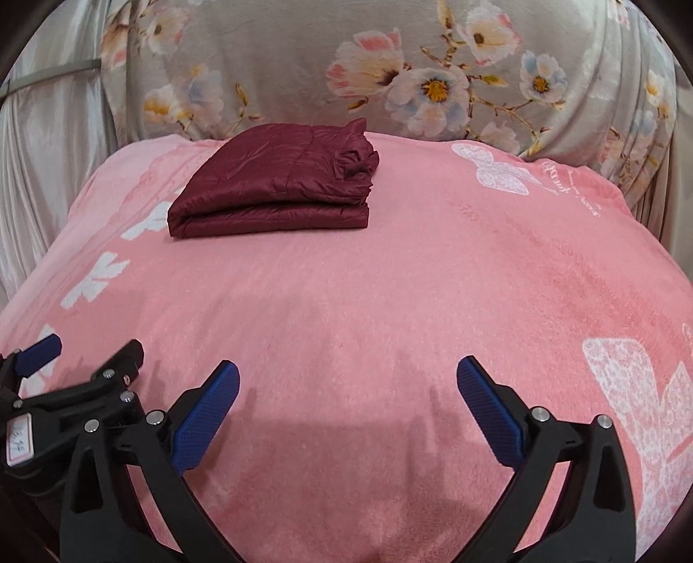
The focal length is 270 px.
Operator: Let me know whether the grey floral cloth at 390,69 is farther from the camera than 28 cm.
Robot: yes
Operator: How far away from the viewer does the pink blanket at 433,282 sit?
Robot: 21.2 cm
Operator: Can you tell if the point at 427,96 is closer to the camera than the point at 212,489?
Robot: no
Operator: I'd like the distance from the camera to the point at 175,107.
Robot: 49.8 cm
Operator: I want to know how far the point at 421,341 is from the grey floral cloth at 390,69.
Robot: 58.6 cm
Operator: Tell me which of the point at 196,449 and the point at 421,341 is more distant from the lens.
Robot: the point at 421,341
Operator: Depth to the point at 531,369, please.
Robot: 14.2 cm
